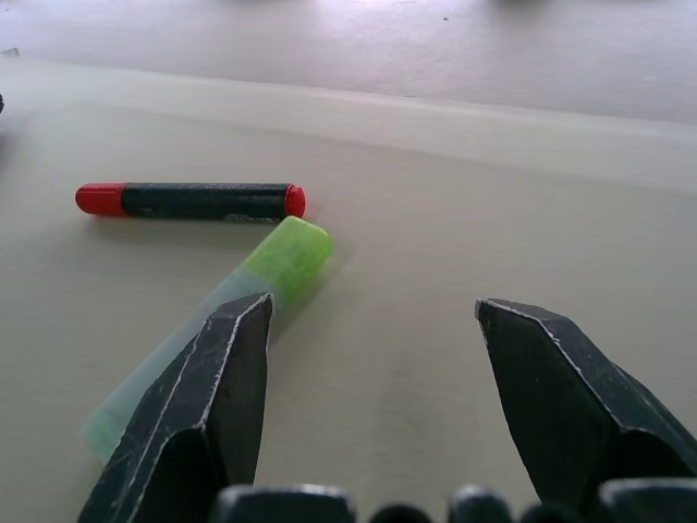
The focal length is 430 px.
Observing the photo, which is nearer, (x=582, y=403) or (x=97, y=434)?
(x=582, y=403)

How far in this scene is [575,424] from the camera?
6.5 centimetres

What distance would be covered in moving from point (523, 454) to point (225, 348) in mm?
58

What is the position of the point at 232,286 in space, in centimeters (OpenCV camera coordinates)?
(-3.7, 0.8, 14.4)

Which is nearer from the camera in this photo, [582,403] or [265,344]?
[582,403]

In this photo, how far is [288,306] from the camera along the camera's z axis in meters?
0.146

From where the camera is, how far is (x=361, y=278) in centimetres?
15.1

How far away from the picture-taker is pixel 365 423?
11.0 cm

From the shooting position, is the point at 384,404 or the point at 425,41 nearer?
the point at 384,404

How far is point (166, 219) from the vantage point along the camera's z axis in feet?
0.618

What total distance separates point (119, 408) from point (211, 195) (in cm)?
8.9

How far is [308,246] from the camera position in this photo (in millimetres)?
149

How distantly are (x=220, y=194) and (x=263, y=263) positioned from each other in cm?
4.7

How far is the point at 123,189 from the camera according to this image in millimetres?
189

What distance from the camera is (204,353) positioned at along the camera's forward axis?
0.069 metres

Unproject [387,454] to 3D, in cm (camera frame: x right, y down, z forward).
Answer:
(1.0, 4.7, 10.4)

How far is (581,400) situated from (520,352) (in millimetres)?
20

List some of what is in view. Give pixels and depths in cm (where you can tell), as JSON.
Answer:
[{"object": "highlighter", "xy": [209, 304]}, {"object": "marker", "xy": [191, 201], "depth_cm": 17.9}]
